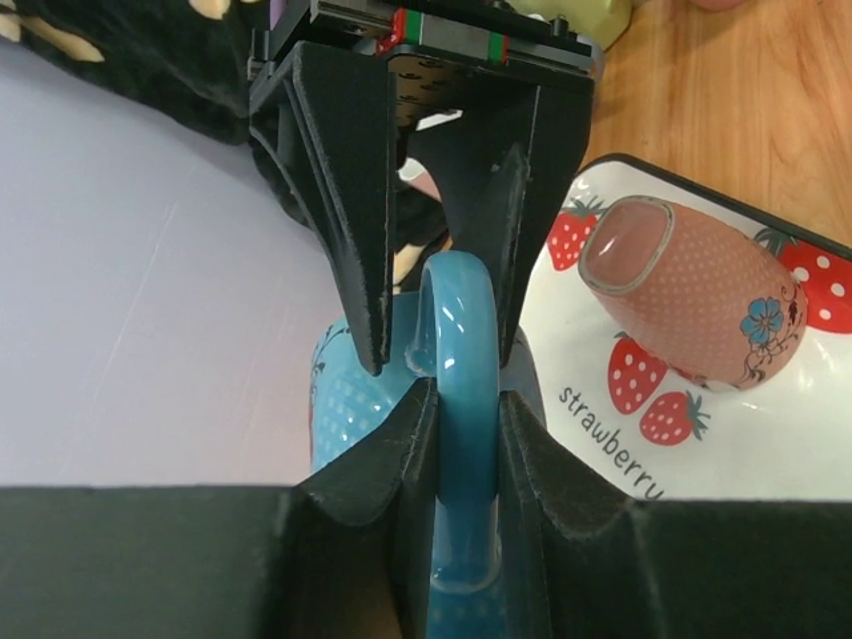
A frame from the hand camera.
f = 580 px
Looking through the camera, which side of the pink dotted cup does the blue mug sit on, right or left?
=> left
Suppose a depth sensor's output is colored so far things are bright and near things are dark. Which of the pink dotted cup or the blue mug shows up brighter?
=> the pink dotted cup
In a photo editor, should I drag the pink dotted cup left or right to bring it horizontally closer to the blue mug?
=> left
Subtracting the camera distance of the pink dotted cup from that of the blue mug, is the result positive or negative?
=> negative
